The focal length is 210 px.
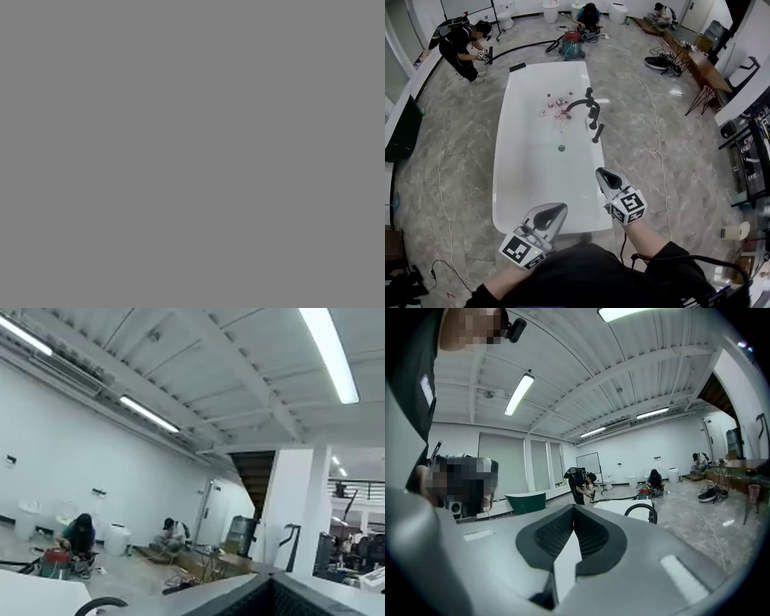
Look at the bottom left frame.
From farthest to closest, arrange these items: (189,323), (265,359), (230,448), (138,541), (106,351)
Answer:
(138,541), (230,448), (106,351), (265,359), (189,323)

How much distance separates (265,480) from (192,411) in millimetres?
2093

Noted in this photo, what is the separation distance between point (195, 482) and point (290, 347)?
4.529 metres

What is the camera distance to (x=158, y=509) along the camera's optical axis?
17.278ft

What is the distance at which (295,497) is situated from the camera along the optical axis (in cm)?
344.1

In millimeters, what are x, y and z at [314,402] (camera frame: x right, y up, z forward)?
(1505, 798, 2279)

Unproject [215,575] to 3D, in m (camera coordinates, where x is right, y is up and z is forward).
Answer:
(0.311, -2.013, 3.409)

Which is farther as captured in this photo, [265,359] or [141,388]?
[141,388]

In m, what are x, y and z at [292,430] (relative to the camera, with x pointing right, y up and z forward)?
(1.479, 0.505, 2.859)

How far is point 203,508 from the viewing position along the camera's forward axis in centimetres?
524.9

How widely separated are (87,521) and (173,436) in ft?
9.152

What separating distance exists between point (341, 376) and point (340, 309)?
1.899ft

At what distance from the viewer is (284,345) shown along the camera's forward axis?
1.791m

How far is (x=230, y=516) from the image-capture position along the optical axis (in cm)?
509.9

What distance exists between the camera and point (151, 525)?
514.4 centimetres

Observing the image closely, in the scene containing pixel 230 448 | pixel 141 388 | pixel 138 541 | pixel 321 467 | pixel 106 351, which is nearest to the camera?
pixel 321 467

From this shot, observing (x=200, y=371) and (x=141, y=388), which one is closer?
(x=200, y=371)

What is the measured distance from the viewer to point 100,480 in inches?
178.47

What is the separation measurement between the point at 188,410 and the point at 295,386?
2092mm

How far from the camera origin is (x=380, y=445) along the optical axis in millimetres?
2003

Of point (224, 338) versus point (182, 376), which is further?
point (182, 376)

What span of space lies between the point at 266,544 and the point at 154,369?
327.6cm

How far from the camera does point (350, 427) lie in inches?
95.99
